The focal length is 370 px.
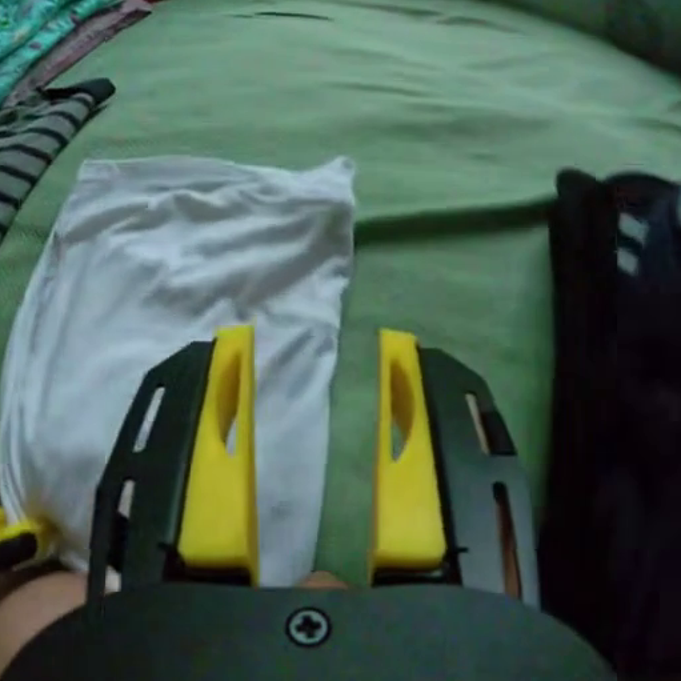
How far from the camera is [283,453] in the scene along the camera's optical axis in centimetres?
22.1

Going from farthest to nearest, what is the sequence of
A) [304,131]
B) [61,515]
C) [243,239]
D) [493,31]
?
[493,31] > [304,131] > [243,239] > [61,515]

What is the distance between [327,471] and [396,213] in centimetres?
21.1

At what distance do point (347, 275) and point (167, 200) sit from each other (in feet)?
0.610

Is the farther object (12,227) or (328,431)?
(12,227)

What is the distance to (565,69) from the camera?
1.803 feet

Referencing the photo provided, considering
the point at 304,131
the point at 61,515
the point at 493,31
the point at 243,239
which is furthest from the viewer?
the point at 493,31

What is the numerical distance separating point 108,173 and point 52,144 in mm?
134

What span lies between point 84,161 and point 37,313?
199mm

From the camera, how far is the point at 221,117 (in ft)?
1.231

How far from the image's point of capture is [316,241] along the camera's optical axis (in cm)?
28.0

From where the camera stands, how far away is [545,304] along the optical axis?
10.84 inches

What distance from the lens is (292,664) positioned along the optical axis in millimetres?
40

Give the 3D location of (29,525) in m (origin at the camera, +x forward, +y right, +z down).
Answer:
(0.190, -0.221, 0.133)

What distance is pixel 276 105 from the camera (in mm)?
389

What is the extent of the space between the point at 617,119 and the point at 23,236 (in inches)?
33.78

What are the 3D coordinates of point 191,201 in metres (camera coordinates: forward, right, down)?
(0.307, -0.134, -0.125)

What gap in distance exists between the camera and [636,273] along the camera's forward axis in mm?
175

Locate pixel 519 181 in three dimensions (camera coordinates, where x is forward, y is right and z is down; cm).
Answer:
(35.1, 19.0, -16.7)

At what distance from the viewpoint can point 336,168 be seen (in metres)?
0.310

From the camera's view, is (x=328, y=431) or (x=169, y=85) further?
(x=169, y=85)

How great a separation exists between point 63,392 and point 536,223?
42.7cm

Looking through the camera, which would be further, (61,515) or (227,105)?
(227,105)
